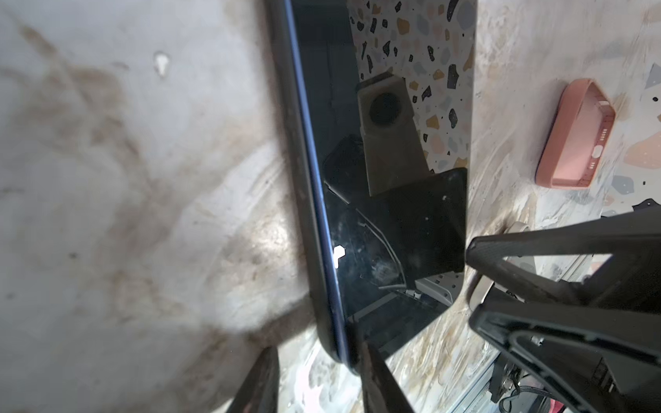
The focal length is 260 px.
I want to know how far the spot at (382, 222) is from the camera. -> approx. 10.1cm
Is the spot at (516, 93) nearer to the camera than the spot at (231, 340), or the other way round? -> the spot at (231, 340)
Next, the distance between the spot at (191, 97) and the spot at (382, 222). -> approx. 7.2cm
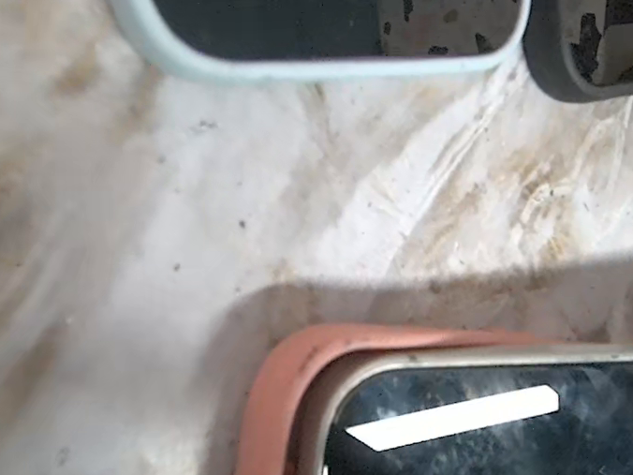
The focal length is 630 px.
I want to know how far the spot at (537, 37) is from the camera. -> approx. 12.4cm
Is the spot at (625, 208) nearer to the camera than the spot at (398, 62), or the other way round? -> the spot at (398, 62)
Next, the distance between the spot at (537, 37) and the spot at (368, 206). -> approx. 4.9cm
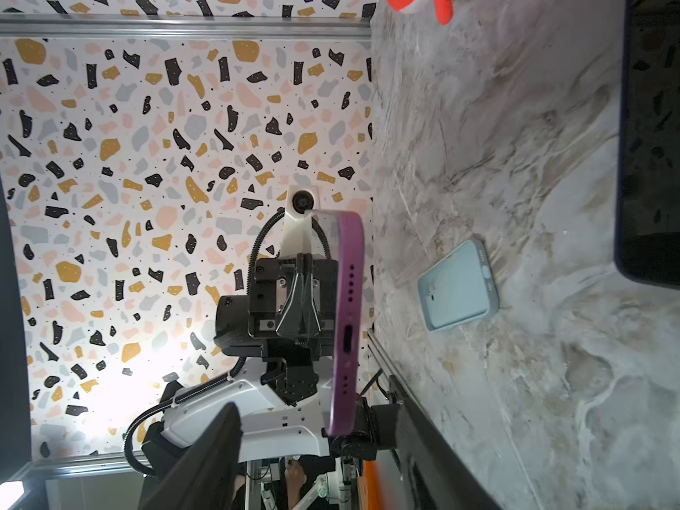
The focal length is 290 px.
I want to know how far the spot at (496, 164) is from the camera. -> approx. 27.7cm
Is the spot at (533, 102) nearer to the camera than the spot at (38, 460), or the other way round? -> the spot at (533, 102)
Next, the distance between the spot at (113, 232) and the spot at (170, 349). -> approx. 32.7cm
